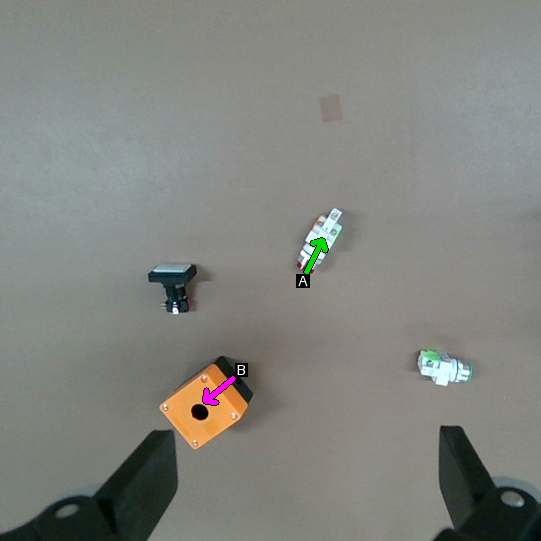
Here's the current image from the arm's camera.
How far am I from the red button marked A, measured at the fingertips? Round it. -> Distance from the claw tips to the red button marked A is estimated at 37 cm.
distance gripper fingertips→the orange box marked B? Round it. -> The gap between the jaw tips and the orange box marked B is about 41 cm.
